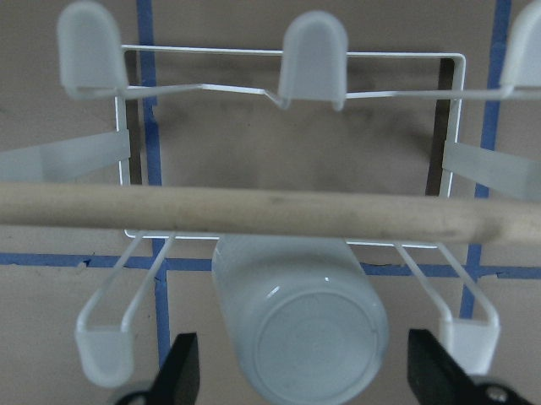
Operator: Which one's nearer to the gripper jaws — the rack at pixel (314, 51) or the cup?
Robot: The cup is closer.
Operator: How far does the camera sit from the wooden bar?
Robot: 11.1 centimetres from the camera.
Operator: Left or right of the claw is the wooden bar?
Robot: I'd say left.
